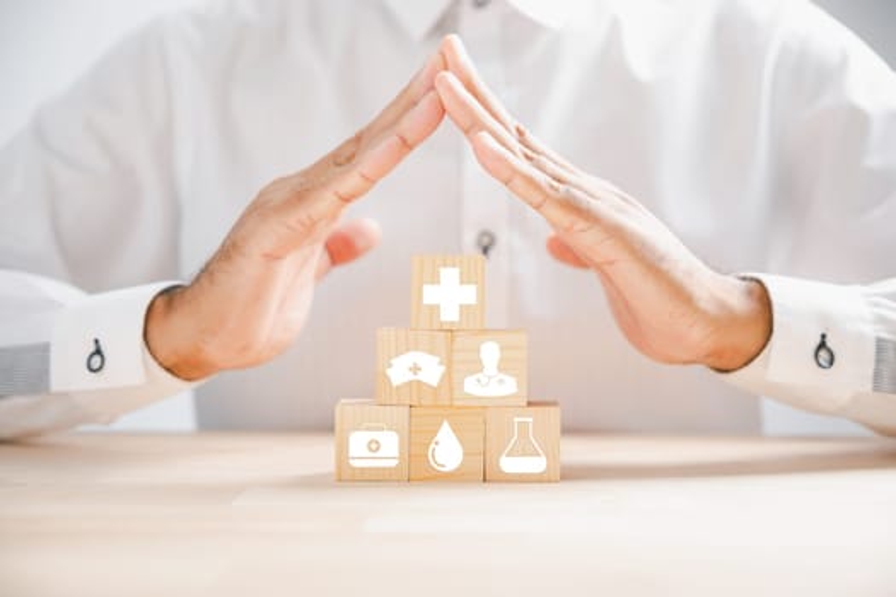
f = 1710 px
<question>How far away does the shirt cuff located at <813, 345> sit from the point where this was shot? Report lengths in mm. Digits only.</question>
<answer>771</answer>
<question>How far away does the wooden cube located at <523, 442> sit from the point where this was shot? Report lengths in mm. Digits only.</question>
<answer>692</answer>
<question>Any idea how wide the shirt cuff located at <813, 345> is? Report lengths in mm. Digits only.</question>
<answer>57</answer>
